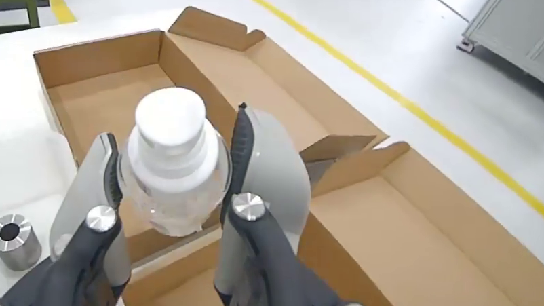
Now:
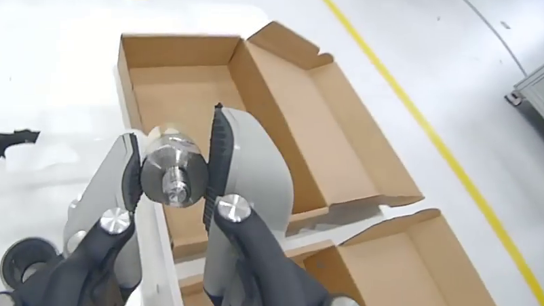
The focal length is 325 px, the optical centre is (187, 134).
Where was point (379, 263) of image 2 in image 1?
[356, 209]
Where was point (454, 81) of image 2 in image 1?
[405, 45]
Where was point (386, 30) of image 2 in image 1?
[328, 16]
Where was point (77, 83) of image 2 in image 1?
[0, 113]
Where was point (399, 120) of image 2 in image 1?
[364, 93]
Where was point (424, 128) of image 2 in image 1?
[389, 94]
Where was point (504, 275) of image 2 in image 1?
[514, 212]
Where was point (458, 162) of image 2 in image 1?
[432, 117]
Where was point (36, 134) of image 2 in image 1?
out of view
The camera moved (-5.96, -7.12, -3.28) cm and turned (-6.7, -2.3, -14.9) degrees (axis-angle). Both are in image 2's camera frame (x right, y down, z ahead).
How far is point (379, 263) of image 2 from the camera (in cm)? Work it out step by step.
Same point in image 1: (356, 209)
Lens distortion: too large to triangulate
Estimated depth ≈ 39.6 cm
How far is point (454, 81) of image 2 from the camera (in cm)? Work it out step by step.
Same point in image 1: (405, 45)
Lens distortion: too large to triangulate
Estimated depth ≈ 187.3 cm
